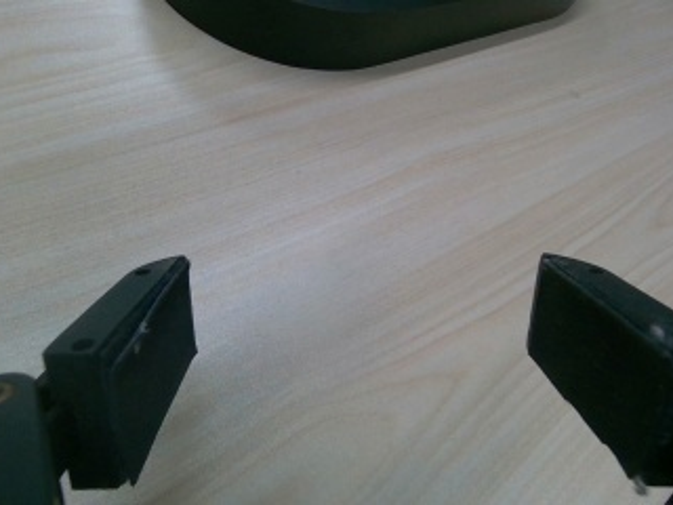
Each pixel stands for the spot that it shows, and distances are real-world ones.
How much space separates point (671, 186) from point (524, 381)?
15.5 cm

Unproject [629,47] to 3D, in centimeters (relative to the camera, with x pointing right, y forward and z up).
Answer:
(18.7, 29.7, 13.1)

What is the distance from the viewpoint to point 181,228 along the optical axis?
14.8 centimetres

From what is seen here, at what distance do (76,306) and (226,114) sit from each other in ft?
0.29

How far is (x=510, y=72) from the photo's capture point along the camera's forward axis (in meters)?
0.24

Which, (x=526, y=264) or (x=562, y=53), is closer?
(x=526, y=264)

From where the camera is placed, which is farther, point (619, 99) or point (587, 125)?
point (619, 99)

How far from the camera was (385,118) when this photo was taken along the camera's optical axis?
200mm

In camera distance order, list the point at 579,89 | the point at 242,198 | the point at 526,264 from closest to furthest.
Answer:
1. the point at 242,198
2. the point at 526,264
3. the point at 579,89

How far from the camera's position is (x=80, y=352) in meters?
0.06

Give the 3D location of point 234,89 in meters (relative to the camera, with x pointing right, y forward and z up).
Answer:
(-0.041, 0.181, 0.065)

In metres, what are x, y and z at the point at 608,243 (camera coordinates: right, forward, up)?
(0.121, 0.207, 0.004)

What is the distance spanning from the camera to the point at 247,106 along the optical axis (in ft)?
0.59

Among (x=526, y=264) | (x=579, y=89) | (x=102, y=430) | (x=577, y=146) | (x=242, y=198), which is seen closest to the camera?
(x=102, y=430)

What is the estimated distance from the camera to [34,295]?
125 mm

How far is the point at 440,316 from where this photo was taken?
0.16 metres

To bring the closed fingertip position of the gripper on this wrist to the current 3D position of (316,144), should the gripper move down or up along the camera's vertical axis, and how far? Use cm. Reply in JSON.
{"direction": "up", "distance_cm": 5.1}

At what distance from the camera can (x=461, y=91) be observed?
0.23 m

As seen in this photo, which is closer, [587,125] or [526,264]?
[526,264]

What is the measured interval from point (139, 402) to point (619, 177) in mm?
242

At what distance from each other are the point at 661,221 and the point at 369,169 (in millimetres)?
150

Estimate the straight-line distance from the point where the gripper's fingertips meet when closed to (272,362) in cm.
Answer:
4.3

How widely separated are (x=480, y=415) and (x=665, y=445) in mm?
86

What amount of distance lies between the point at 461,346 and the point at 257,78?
5.19 inches

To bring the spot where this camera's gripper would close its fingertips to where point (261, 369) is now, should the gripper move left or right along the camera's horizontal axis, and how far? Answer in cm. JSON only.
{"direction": "left", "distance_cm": 2.7}

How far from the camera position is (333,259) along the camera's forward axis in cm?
16.0

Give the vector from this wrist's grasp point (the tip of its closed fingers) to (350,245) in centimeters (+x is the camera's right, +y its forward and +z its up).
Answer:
(0.0, 5.1, 1.0)
